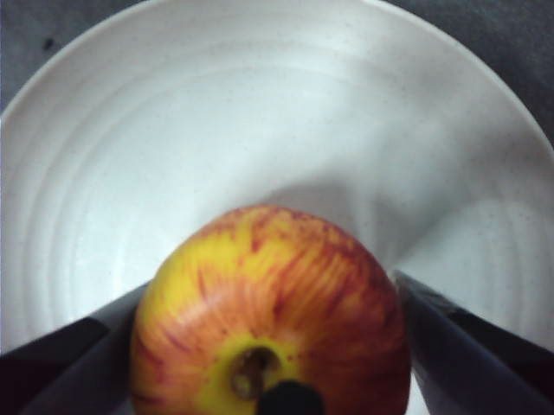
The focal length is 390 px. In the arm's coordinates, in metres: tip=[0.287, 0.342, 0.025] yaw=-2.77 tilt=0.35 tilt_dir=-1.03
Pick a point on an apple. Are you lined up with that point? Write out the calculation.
Apple: pixel (270, 297)
Spot straight below the gripper: (283, 281)
Offset right in the image ≈ 0.001 m
Offset up in the image ≈ 0.007 m, ignoring height (the point only appears below the landing spot because of the viewpoint)
Image right, in the arm's axes = (cos(yaw), sin(yaw)) = (cos(-2.77), sin(-2.77)) = (-0.932, -0.363)
Image up, in the arm's axes = (-sin(yaw), cos(yaw)) = (0.363, -0.932)
Move = offset right × image right + offset up × image up = 0.001 × (-0.932, -0.363) + 0.007 × (0.363, -0.932) = (0.002, -0.007) m
Target = tip + move = (0.287, 0.342) + (0.002, -0.007) = (0.289, 0.335) m
Length of the move = √(0.002² + (-0.007)²) = 0.007 m
Lined up (within 0.02 m)? 0.007 < 0.02, so yes
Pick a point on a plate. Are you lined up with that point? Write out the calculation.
Plate: pixel (187, 111)
Spot straight below the gripper: (283, 281)
Offset right in the image ≈ -0.036 m
Offset up in the image ≈ 0.060 m
Image right, in the arm's axes = (cos(yaw), sin(yaw)) = (cos(-2.77), sin(-2.77)) = (-0.932, -0.363)
Image up, in the arm's axes = (-sin(yaw), cos(yaw)) = (0.363, -0.932)
Move = offset right × image right + offset up × image up = -0.036 × (-0.932, -0.363) + 0.060 × (0.363, -0.932) = (0.055, -0.043) m
Target = tip + move = (0.287, 0.342) + (0.055, -0.043) = (0.342, 0.299) m
Length of the move = √(0.055² + (-0.043)²) = 0.070 m
Lined up (within 0.02 m)? 0.070 ≥ 0.02, so no
